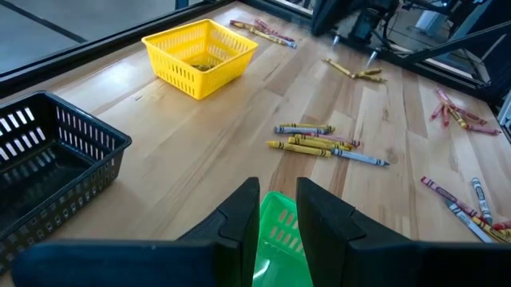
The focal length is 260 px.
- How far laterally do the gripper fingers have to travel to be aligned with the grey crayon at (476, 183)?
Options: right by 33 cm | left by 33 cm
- right by 33 cm
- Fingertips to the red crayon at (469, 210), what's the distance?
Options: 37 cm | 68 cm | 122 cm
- 37 cm
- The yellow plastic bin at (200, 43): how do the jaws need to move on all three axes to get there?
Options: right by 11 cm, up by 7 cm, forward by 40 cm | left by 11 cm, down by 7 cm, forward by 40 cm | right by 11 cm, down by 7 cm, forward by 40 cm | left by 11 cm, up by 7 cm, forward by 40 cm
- left by 11 cm, up by 7 cm, forward by 40 cm
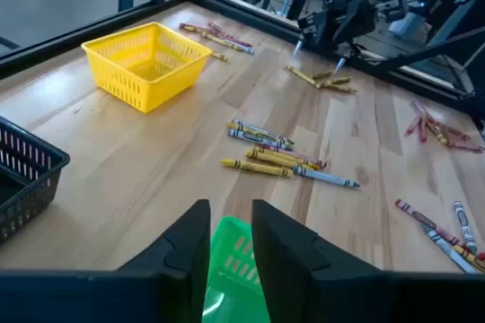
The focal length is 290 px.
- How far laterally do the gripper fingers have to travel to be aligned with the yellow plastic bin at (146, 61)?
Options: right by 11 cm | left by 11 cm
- left by 11 cm
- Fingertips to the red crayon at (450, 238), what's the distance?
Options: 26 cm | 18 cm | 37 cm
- 37 cm
